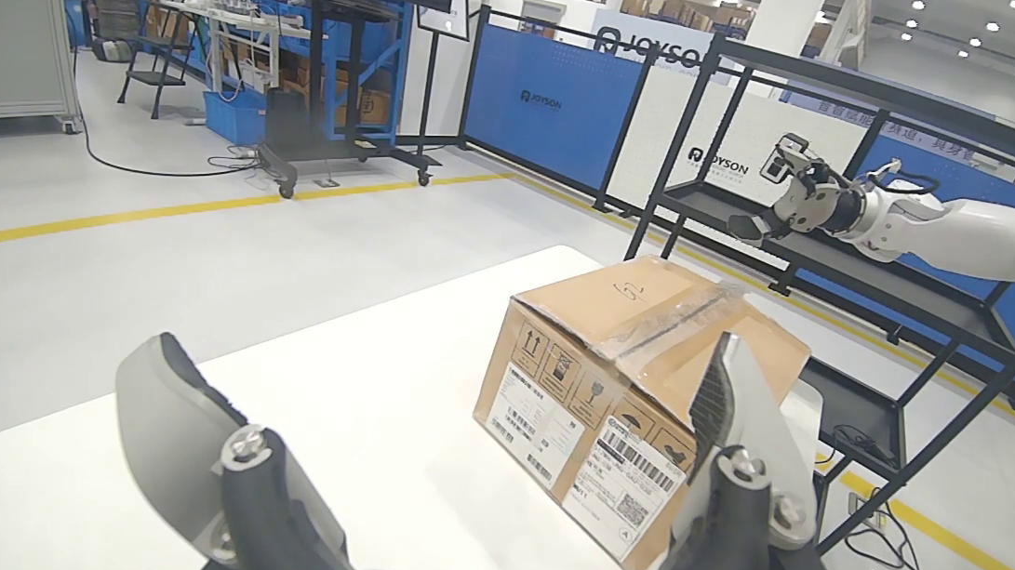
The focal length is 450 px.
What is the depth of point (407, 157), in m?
3.087
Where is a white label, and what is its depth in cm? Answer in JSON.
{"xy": [527, 419], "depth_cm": 45.1}
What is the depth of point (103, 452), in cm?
35.3
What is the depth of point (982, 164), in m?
2.233
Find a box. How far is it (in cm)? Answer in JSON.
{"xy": [606, 354], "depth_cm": 37.4}
